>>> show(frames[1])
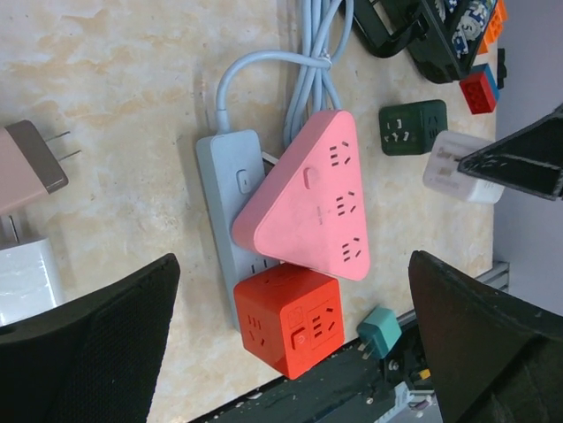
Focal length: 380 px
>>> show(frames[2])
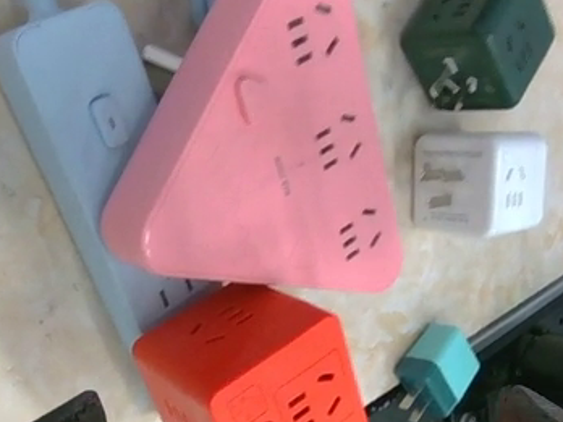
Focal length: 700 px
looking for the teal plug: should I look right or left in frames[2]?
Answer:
Right
